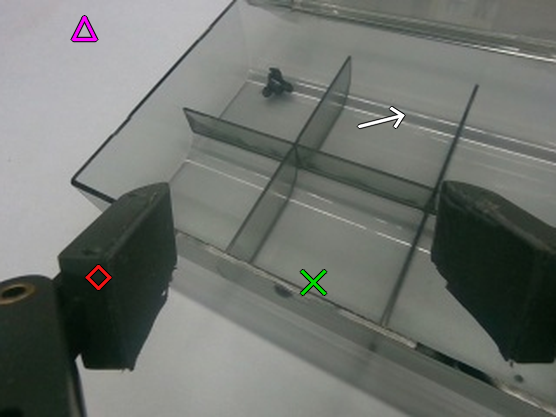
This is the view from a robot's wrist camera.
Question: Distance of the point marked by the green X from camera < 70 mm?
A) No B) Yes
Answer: A

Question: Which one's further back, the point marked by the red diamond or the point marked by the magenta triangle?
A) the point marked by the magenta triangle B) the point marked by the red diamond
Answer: A

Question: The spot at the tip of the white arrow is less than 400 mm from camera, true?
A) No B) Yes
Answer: B

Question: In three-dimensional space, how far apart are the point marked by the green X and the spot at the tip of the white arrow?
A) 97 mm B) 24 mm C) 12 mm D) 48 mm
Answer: A

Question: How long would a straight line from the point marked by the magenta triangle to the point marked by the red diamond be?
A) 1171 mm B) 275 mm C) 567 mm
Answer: B

